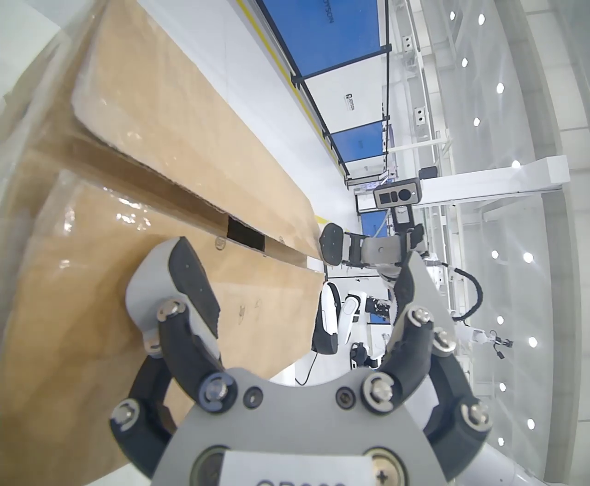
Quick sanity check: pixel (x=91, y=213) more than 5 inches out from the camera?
Nope
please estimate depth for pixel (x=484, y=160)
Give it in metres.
6.895
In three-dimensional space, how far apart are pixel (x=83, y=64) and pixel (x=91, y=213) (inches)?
2.3
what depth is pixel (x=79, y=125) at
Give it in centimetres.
6.7
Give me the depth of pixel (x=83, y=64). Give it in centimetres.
7.5
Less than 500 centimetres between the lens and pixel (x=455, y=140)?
Nope
